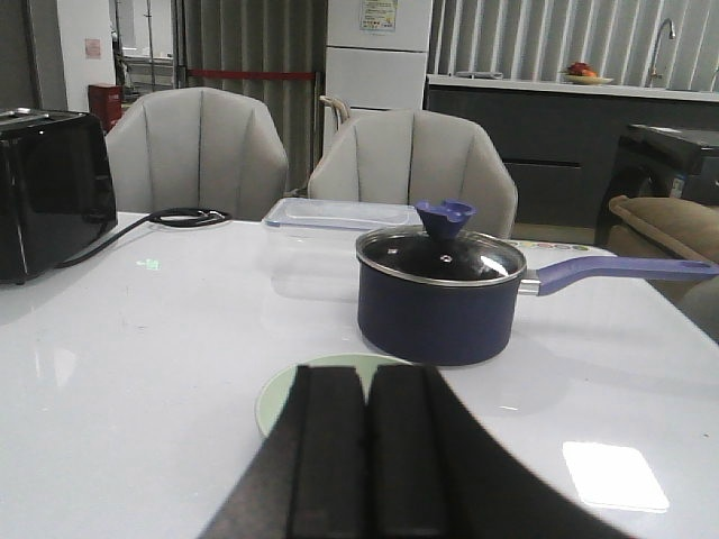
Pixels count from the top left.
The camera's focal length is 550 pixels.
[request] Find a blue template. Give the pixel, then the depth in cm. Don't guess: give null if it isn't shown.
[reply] null
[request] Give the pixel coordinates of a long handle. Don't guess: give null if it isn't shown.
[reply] x=626, y=271
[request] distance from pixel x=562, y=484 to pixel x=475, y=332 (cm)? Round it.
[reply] 16
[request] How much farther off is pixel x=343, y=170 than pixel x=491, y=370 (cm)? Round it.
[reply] 79
